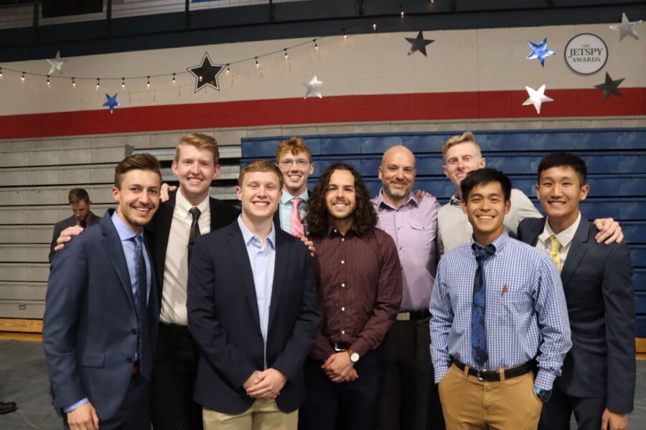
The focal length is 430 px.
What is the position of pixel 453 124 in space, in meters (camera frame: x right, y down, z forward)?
(1.83, -1.27, 6.02)

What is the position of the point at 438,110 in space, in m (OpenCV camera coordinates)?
(1.64, -1.48, 6.07)

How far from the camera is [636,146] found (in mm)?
5465

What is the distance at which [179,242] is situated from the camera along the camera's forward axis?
1991mm

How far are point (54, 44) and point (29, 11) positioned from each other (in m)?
0.92

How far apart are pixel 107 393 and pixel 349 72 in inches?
218

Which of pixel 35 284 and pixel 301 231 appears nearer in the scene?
pixel 301 231

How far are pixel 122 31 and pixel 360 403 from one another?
7.00m

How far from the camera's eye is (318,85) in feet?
20.4

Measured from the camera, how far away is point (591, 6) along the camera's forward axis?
19.5 feet

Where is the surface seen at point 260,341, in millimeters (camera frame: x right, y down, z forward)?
(-246, 503, 1703)

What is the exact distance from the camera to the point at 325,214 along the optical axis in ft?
6.84

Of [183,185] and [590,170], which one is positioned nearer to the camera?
[183,185]

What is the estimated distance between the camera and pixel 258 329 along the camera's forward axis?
170 centimetres

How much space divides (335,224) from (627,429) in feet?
8.97

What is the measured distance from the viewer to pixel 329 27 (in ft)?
20.8

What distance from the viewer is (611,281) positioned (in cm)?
174

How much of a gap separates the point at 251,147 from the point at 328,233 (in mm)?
4274

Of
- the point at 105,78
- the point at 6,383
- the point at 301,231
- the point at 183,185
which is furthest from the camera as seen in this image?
the point at 105,78

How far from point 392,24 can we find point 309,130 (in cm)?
194

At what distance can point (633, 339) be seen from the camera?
5.65 feet

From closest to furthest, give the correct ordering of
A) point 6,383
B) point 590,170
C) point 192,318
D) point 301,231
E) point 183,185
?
1. point 192,318
2. point 183,185
3. point 301,231
4. point 6,383
5. point 590,170

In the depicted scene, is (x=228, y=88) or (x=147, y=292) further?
(x=228, y=88)
